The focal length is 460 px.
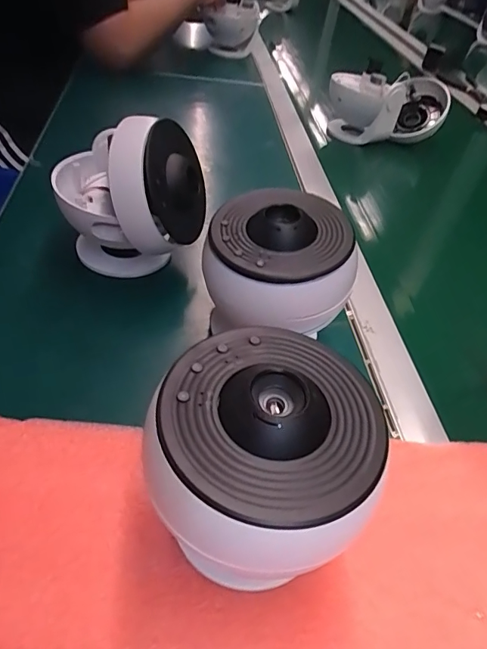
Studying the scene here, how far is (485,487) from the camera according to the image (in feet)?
1.010

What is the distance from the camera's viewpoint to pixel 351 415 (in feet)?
0.688

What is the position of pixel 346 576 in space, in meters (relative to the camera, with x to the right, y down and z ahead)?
(0.058, 0.142, 0.259)

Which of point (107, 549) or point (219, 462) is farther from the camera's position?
point (107, 549)

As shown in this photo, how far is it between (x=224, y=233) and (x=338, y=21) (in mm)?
1895

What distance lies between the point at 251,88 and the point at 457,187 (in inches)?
21.33

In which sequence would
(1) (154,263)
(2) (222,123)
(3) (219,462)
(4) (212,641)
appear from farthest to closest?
(2) (222,123), (1) (154,263), (4) (212,641), (3) (219,462)

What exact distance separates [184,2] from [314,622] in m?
0.980

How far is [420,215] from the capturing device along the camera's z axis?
1.153 metres

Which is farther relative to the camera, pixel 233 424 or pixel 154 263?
pixel 154 263

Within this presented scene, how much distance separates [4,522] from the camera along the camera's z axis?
25.9cm

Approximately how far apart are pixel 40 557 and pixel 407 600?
204mm

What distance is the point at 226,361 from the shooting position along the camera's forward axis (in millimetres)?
225

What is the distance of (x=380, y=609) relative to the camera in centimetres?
25.0

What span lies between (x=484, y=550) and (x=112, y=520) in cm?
22.5

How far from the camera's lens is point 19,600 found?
0.232 metres

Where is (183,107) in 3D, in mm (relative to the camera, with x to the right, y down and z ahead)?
(-120, -434, 913)

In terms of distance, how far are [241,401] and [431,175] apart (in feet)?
3.446

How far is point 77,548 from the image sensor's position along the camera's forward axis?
0.832 ft

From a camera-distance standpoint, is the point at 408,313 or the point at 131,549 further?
the point at 408,313

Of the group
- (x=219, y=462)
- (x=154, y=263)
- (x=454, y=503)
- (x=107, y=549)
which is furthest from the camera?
(x=154, y=263)

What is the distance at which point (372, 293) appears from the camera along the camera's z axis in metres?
0.440

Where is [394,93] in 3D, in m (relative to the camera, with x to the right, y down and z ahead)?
(0.221, -0.339, 0.671)
